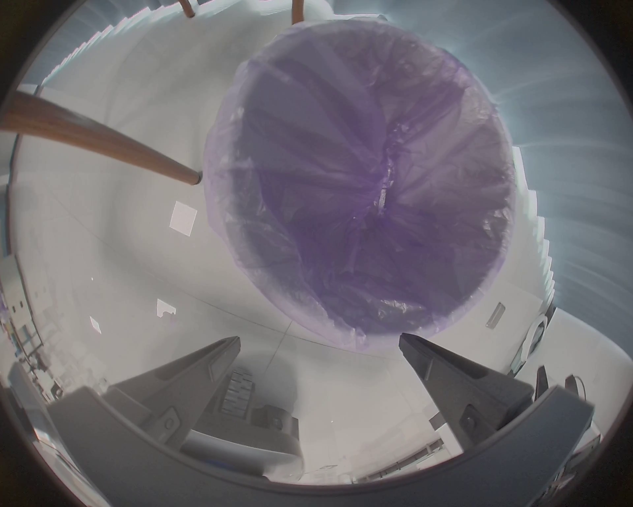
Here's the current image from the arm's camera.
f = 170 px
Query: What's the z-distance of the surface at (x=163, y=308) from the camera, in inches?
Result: 12 in
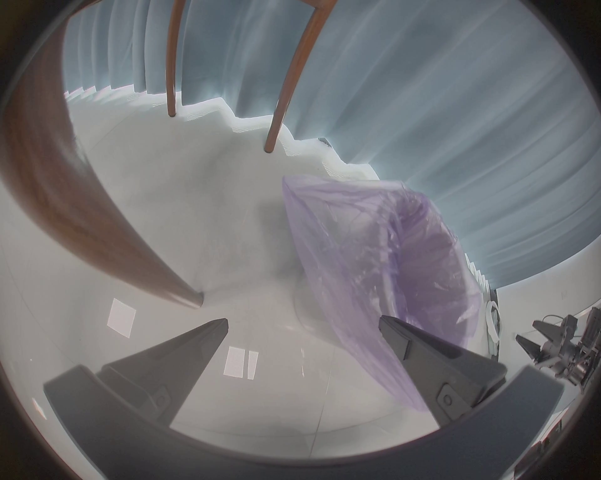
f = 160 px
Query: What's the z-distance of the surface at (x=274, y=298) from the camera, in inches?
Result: 12 in
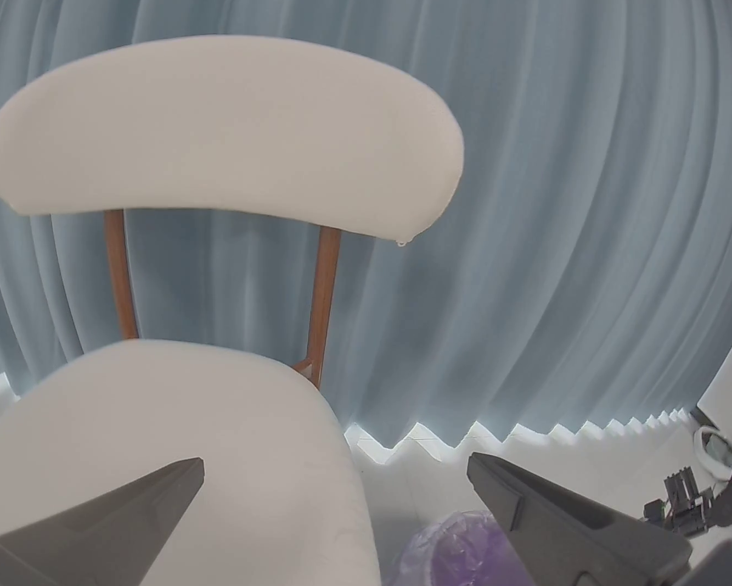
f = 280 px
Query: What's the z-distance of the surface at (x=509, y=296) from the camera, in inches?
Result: 24 in
